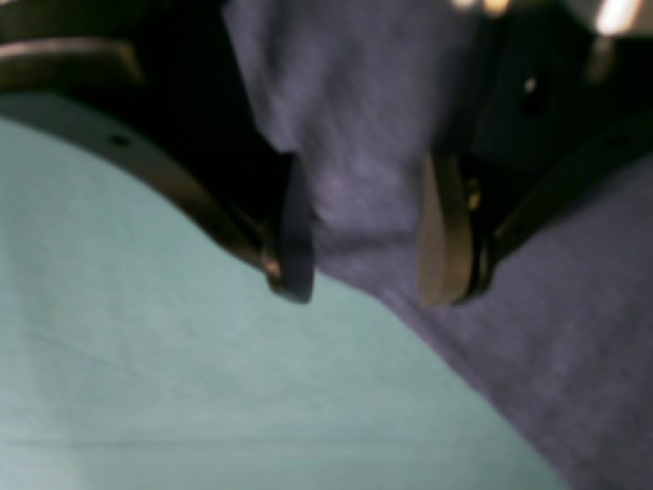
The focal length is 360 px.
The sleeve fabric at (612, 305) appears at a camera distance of 5.4 in.
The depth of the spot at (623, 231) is 5.3 in.
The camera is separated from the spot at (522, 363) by 5.9 in.
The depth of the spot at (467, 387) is 6.4 in.
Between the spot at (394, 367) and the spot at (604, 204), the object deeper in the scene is the spot at (394, 367).
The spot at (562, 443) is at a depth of 6.0 in.
